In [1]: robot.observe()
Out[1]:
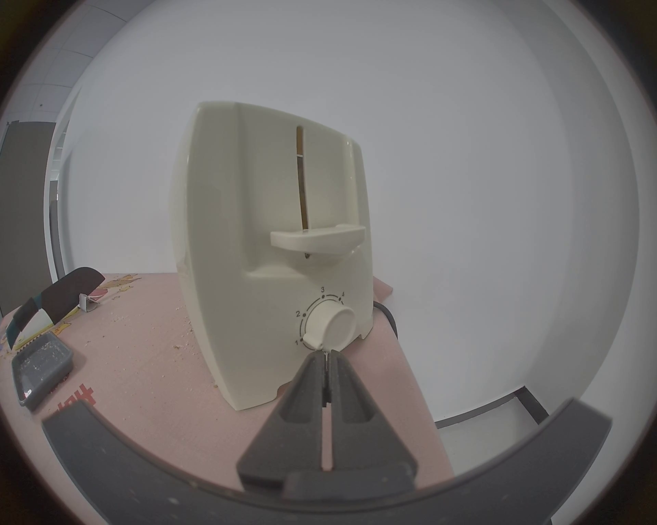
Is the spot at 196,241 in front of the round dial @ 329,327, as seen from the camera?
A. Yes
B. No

A.

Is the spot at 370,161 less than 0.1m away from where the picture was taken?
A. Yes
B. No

B.

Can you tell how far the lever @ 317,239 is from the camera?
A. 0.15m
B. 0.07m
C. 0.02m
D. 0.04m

B.

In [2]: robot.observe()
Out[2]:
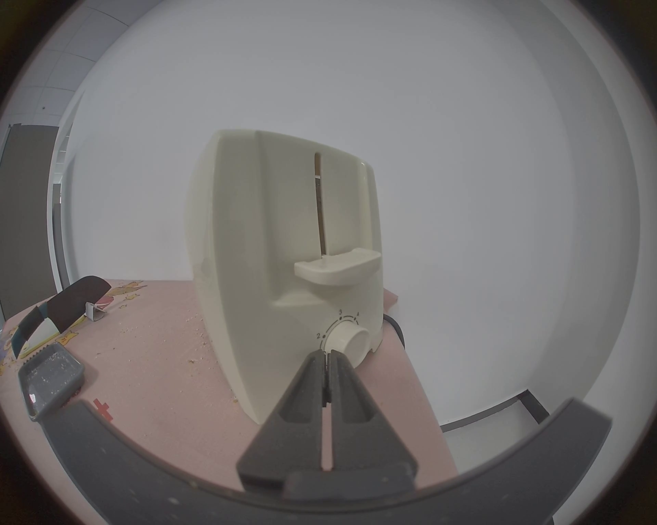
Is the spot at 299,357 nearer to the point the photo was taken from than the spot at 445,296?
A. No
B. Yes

B.

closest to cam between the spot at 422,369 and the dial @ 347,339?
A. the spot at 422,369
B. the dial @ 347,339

B.

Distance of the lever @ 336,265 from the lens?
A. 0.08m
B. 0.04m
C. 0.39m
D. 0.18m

A.

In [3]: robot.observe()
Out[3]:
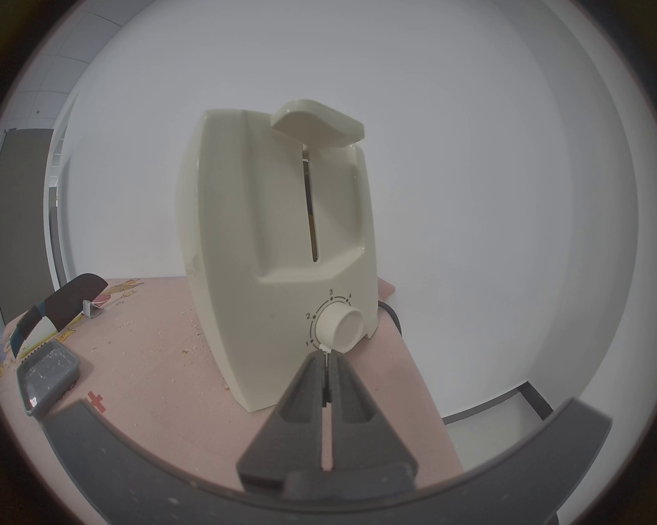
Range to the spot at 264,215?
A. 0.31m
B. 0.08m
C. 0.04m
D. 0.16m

B.

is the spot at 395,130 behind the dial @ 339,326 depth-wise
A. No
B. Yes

B.

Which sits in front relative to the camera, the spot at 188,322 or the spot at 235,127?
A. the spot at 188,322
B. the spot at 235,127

B.

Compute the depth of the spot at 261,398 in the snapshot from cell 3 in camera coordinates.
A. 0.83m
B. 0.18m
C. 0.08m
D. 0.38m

C.

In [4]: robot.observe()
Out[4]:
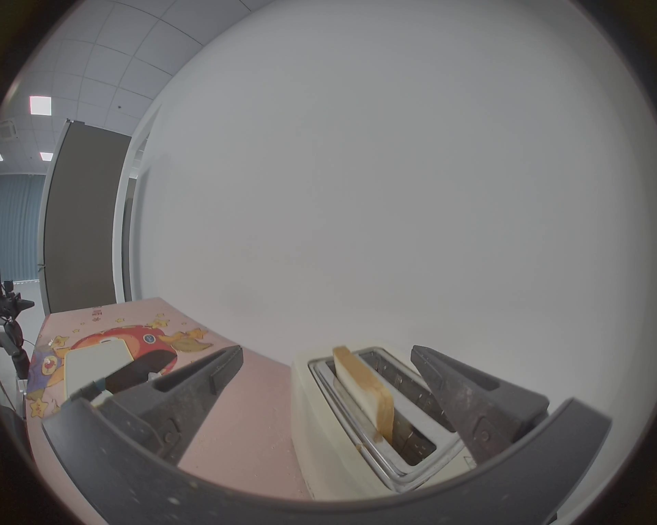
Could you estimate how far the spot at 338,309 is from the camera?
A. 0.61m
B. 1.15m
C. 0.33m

C.

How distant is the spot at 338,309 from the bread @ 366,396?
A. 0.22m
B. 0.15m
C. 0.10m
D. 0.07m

A.

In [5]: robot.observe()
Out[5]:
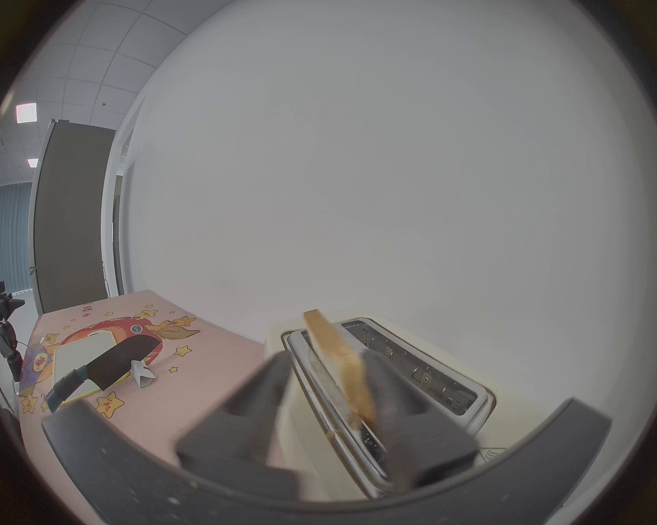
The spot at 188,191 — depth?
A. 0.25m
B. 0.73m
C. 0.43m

C.

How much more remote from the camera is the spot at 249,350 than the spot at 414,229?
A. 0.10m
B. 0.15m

A.

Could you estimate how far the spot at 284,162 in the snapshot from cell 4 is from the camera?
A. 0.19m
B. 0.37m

B.

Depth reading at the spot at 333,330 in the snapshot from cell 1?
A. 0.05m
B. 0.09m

B.

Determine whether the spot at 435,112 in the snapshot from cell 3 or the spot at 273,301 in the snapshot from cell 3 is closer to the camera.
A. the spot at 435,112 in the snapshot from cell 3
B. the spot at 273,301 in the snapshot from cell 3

B.

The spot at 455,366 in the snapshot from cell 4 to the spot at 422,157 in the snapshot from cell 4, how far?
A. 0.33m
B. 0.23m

A.

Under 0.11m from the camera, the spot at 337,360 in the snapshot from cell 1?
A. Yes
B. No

A.

